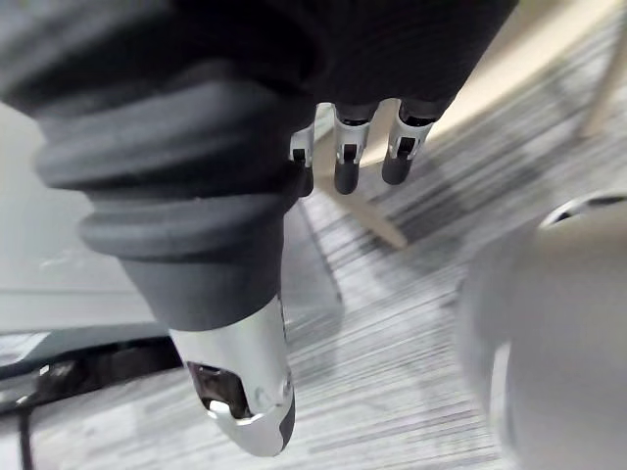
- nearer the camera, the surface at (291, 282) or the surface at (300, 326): The surface at (291, 282).
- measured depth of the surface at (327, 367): 67.4 centimeters.
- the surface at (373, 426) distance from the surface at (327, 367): 14.5 centimeters.
